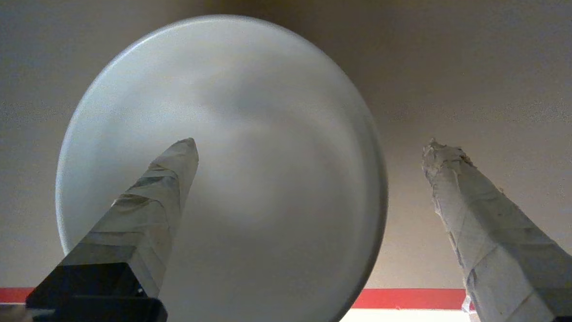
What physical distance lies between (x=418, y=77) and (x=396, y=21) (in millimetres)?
30

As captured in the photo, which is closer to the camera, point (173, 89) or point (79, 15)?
point (173, 89)

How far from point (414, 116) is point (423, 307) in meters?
0.089

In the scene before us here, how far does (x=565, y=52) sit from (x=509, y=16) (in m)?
0.030

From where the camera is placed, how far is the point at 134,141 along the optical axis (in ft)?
0.441

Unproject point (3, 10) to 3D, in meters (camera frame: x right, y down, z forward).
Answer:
(-0.184, -0.098, 0.204)

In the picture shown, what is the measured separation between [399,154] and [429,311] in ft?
0.241

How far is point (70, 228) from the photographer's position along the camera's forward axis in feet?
0.372

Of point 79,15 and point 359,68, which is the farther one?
point 79,15

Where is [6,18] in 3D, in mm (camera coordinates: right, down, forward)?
(-182, -93, 203)

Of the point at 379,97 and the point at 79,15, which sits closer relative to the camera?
the point at 379,97

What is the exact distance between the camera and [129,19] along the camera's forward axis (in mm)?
183

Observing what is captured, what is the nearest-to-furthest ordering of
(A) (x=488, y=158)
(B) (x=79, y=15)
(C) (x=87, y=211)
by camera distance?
(C) (x=87, y=211) < (A) (x=488, y=158) < (B) (x=79, y=15)

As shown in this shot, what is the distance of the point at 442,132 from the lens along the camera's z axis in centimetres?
14.8

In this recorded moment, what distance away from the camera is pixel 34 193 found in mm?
193

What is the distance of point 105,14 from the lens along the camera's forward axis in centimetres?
18.7

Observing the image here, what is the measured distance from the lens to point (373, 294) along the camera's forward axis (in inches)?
5.67

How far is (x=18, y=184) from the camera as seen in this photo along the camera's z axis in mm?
195

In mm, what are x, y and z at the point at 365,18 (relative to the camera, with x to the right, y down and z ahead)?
(40, -72, 156)

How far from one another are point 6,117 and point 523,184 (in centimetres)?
29.7

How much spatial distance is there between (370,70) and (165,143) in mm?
105

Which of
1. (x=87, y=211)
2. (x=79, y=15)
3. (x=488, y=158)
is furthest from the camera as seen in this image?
(x=79, y=15)

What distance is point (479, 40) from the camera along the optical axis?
0.484 feet
